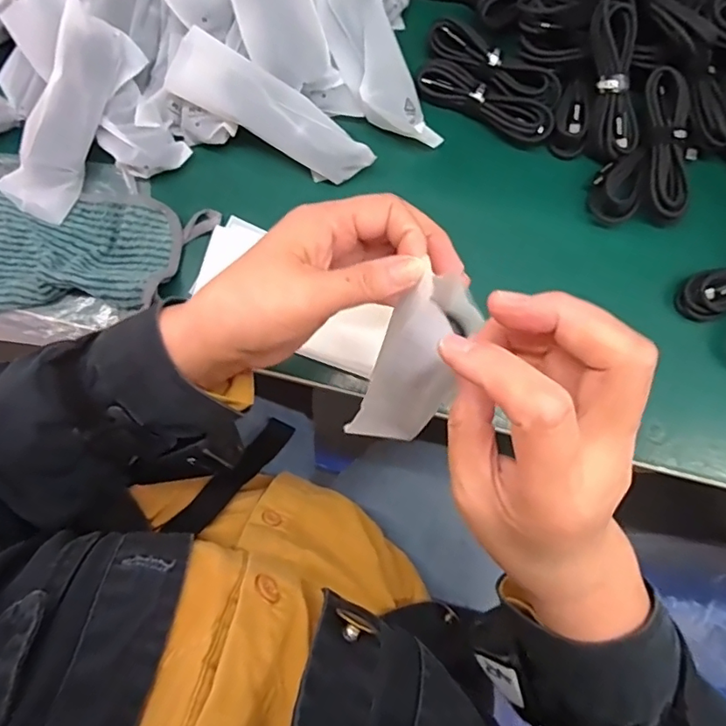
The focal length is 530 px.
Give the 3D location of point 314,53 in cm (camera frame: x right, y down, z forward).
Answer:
(-3.7, -23.3, 38.1)

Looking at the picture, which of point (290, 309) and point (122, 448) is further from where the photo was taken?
point (122, 448)

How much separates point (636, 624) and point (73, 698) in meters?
0.228

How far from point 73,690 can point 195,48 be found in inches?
14.66

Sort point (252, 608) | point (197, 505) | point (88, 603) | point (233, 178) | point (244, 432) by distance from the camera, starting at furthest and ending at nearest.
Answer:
point (244, 432)
point (233, 178)
point (197, 505)
point (252, 608)
point (88, 603)

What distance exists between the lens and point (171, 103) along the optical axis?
384 millimetres

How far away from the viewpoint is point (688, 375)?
1.365ft

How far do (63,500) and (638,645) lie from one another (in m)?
0.289

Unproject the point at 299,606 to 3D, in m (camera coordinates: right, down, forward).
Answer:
(-0.030, 0.111, 0.256)

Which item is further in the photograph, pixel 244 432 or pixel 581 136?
pixel 244 432

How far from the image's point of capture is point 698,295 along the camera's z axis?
392 mm

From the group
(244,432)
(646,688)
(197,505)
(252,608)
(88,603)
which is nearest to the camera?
(88,603)

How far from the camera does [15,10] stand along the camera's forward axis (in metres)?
0.345

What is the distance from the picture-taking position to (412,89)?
0.403 meters

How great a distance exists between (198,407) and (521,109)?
32.6cm

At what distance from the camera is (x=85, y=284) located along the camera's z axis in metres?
0.368

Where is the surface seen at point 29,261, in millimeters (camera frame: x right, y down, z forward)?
(-251, -78, 388)

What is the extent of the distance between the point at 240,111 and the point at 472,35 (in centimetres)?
19.2

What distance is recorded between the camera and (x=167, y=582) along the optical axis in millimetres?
230

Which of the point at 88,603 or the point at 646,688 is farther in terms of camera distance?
the point at 646,688

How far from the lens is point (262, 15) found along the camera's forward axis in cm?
36.2

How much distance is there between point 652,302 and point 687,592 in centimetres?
68.3

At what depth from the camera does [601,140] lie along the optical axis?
0.399 m
